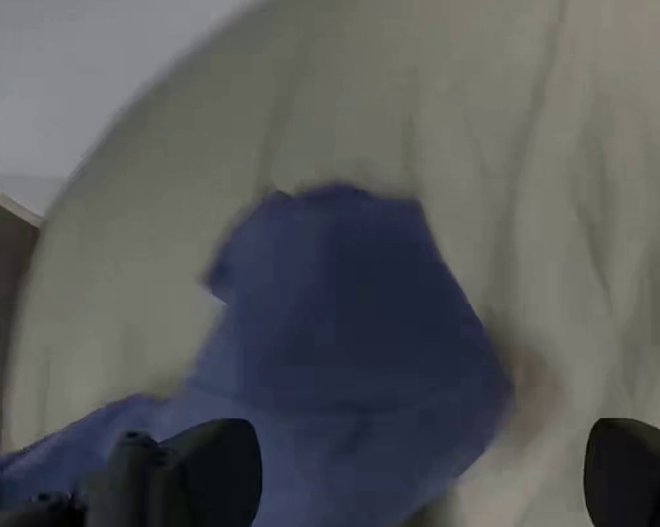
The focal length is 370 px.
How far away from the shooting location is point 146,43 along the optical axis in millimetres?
756

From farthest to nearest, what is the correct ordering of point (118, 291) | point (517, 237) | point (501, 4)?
point (118, 291) > point (501, 4) > point (517, 237)

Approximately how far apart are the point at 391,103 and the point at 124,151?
1.528 ft

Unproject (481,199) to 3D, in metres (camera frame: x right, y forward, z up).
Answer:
(0.070, 0.162, 0.031)

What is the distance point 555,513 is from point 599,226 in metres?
0.12

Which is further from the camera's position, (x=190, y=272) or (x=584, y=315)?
(x=190, y=272)

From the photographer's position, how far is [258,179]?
0.26m

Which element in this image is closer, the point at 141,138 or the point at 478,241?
the point at 478,241

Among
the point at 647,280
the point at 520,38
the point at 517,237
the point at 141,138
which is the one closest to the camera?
the point at 647,280

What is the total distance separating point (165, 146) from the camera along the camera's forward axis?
40.5 centimetres

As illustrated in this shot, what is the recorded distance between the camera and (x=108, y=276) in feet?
1.20

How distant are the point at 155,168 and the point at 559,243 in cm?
40.8

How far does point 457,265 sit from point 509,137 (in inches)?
2.94

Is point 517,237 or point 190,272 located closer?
point 517,237

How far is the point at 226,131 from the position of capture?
0.33 metres

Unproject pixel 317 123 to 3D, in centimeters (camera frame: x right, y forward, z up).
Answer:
(-1.2, 25.3, 9.8)

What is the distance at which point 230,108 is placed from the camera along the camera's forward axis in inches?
13.51

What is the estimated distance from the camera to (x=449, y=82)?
20.3 cm

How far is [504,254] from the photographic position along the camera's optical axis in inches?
5.75

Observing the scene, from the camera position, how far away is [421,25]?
242 mm

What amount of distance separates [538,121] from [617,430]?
0.15 meters

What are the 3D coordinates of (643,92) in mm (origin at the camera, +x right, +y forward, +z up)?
(158, 130, 93)

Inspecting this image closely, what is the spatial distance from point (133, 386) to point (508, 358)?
0.28 meters
